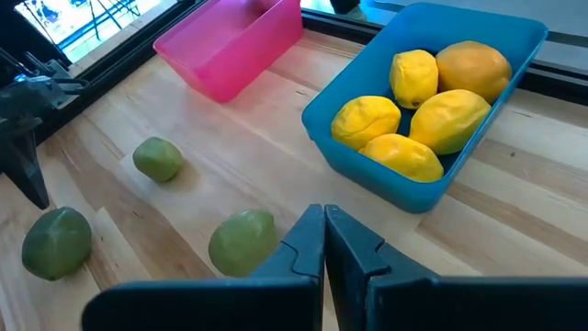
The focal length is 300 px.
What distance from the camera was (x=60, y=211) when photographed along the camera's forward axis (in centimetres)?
30.2

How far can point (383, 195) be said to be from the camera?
9.99 inches

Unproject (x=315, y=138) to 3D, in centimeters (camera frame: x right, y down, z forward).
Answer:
(1.4, -2.3, 25.0)

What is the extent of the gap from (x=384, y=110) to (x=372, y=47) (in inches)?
2.70

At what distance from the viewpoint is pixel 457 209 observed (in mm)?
241

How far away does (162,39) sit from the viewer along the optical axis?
1.312 feet

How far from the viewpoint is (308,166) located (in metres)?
0.30

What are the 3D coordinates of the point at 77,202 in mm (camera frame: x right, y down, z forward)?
(-275, 45, 365)

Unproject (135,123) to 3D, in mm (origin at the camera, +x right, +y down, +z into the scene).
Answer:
(-236, -61, 425)

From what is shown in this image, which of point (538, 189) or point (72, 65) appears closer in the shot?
point (538, 189)

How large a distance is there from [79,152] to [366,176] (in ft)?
1.35

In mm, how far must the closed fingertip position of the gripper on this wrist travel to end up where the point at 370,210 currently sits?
161

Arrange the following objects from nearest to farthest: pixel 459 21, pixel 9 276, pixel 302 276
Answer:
pixel 302 276
pixel 459 21
pixel 9 276

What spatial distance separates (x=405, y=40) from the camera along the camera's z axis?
310 millimetres

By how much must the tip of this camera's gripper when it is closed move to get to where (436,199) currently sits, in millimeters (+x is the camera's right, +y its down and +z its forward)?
(95, 7, 118)

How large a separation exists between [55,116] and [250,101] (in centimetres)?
33.1

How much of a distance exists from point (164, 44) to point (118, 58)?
18.4 cm

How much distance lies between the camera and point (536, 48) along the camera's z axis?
0.749 ft

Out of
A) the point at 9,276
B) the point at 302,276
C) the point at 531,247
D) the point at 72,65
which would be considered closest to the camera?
the point at 302,276

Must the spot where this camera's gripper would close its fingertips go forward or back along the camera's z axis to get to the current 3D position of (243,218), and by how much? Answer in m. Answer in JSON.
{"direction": "forward", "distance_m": 0.136}

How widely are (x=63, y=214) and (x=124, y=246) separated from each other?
0.07 metres

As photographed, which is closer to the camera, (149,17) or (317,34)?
(317,34)

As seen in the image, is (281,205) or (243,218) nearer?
(243,218)

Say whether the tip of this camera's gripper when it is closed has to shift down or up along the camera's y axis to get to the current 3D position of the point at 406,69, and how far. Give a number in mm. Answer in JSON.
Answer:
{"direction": "up", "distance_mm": 110}

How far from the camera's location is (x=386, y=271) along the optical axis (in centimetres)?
6.0

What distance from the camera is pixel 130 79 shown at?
1.639ft

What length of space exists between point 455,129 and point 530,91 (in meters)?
0.11
